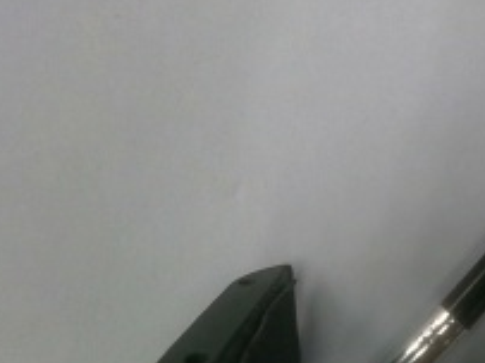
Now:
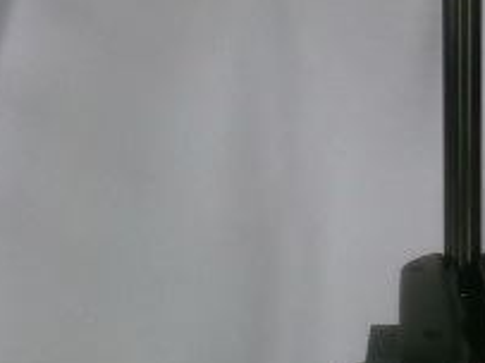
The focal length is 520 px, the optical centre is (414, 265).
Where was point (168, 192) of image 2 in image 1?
out of view
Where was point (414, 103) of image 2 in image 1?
out of view
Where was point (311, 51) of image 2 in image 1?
out of view
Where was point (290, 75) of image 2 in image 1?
out of view
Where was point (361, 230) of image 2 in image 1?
out of view
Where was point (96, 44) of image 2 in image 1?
out of view
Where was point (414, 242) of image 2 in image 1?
out of view
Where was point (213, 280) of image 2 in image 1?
out of view
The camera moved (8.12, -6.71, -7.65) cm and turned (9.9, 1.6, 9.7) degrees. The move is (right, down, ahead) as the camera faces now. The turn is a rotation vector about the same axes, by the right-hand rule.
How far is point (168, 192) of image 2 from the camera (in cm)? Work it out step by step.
Match in image 1: out of view, so can't triangulate
Depth by eye ≈ 19.1 cm
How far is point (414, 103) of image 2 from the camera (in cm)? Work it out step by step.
Match in image 1: out of view, so can't triangulate
Depth by eye ≈ 19.9 cm
